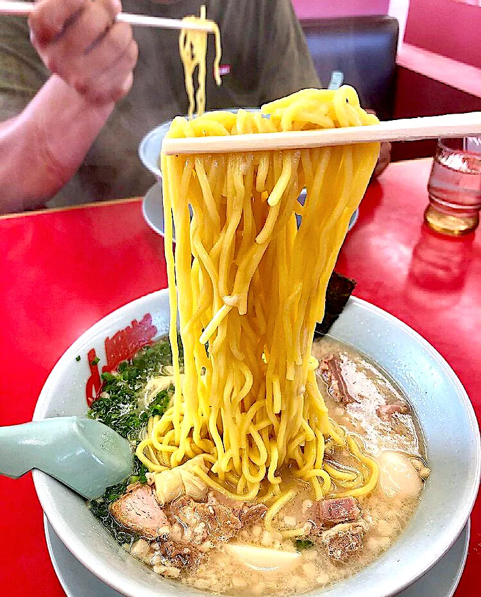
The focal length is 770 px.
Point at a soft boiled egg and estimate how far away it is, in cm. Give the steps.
Pixel: (261, 556)
Endpoints: (224, 548), (294, 562)
Apparent size = sqrt((294 - 224)**2 + (562 - 548)**2) = 71 px
Real size ~ 3.1 cm
Depth = focal length * real size / apparent size = 770 * 3.1 / 71 = 33.6 cm
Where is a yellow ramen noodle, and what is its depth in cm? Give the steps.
Pixel: (259, 301)
Endpoints: (265, 522), (272, 102)
Apparent size = sqrt((272 - 265)**2 + (522 - 102)**2) = 420 px
Real size ~ 18.8 cm
Depth = focal length * real size / apparent size = 770 * 18.8 / 420 = 34.5 cm
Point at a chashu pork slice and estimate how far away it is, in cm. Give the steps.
Pixel: (140, 511)
Endpoints: (123, 495), (165, 533)
Apparent size = sqrt((165 - 123)**2 + (533 - 495)**2) = 57 px
Real size ~ 2.6 cm
Depth = focal length * real size / apparent size = 770 * 2.6 / 57 = 35.1 cm
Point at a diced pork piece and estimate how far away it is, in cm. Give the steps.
Pixel: (206, 520)
Endpoints: (170, 507), (238, 531)
Apparent size = sqrt((238 - 170)**2 + (531 - 507)**2) = 72 px
Real size ~ 3.3 cm
Depth = focal length * real size / apparent size = 770 * 3.3 / 72 = 35.3 cm
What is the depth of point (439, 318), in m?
0.506
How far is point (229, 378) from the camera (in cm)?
35.4
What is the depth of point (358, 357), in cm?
43.4
